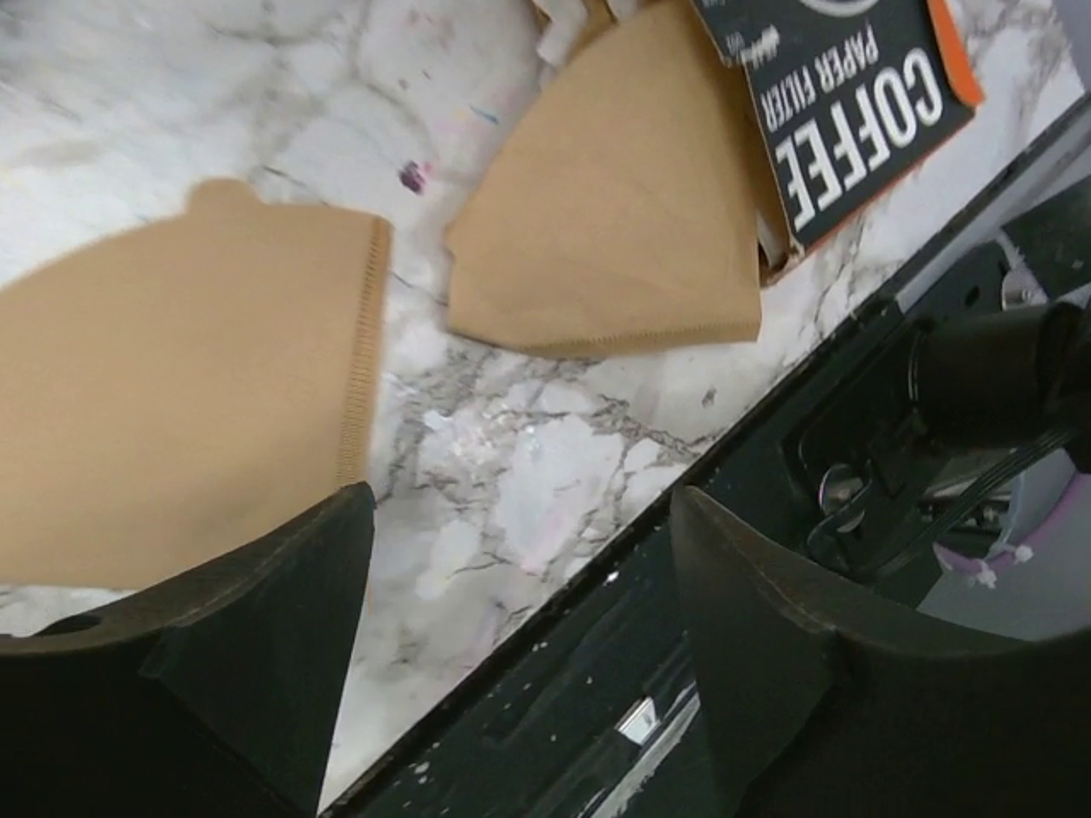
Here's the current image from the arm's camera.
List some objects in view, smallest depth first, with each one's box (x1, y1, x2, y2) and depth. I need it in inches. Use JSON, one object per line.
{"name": "brown paper coffee filter", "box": [0, 181, 390, 590], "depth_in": 6.9}
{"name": "brown paper coffee filter", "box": [447, 0, 760, 356], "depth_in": 8.7}
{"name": "black coffee filter box", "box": [692, 0, 984, 264], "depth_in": 9.2}

